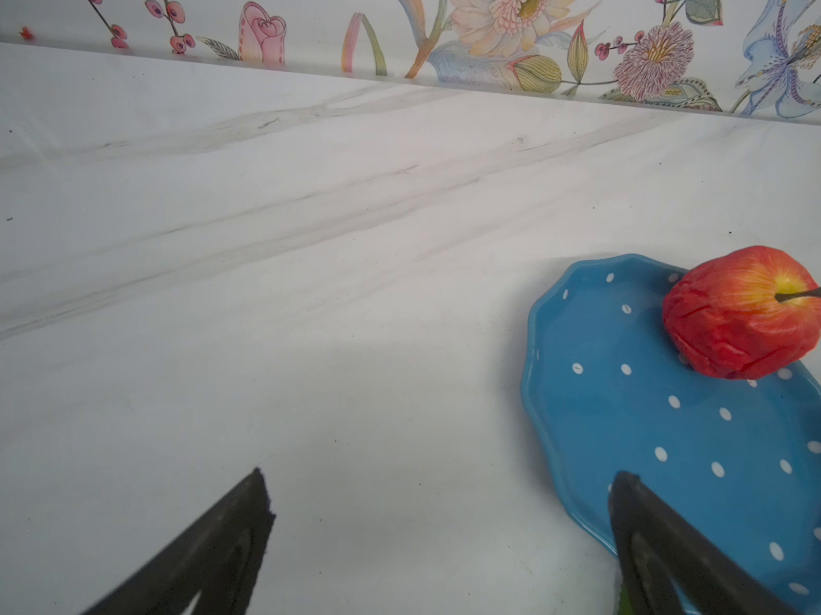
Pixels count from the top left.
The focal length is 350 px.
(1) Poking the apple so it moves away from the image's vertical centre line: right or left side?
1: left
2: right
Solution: 1
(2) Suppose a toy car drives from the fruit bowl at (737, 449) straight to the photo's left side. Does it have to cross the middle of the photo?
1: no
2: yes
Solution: 2
